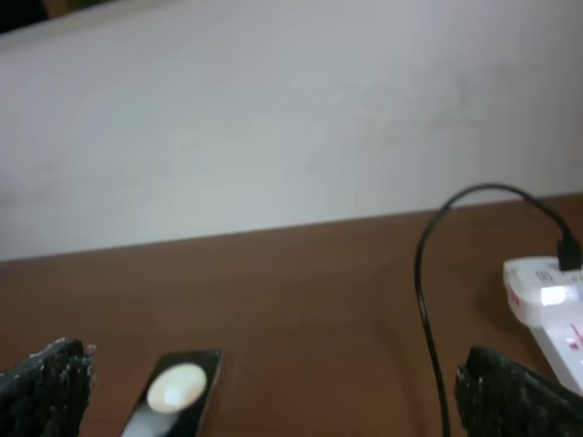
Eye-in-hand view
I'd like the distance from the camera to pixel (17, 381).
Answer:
0.069 metres, roughly.
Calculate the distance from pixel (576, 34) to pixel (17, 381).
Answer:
I'd say 0.651 metres.
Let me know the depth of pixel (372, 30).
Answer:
0.531 metres or so.
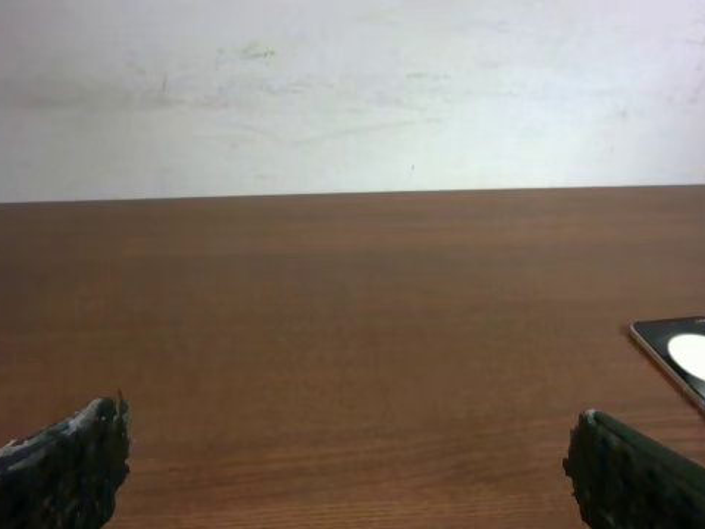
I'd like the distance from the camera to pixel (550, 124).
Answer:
0.596 metres, roughly.
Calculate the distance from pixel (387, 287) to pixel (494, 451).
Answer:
I'd say 0.187 metres.
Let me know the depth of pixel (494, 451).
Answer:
0.288 metres or so.
